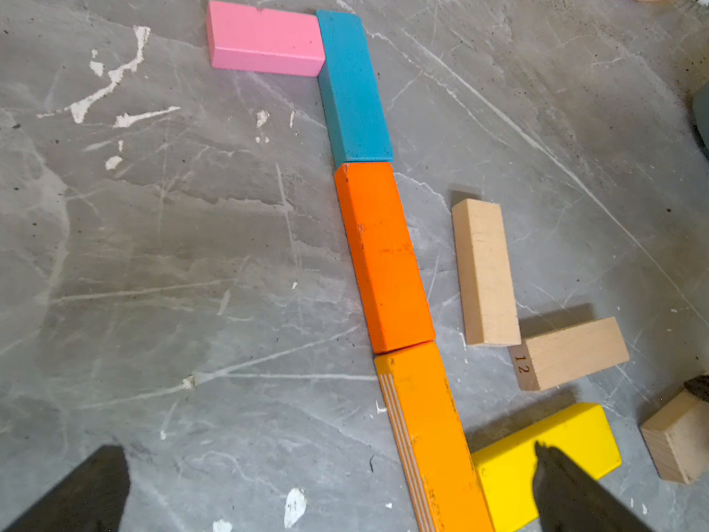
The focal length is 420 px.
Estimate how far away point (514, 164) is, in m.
0.279
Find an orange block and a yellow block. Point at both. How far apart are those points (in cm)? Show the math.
Orange block: pixel (427, 430), depth ~ 18.4 cm
Yellow block: pixel (576, 430), depth ~ 21.3 cm
Difference in the image plane ~ 8.5 cm
Depth difference = 21.3 - 18.4 = 2.9 cm
Total distance = sqrt(difference in the image plane**2 + depth difference**2) = sqrt(8.5**2 + 2.9**2) = 9.0 cm
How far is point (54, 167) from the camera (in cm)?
17.3
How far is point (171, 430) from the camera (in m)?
0.161
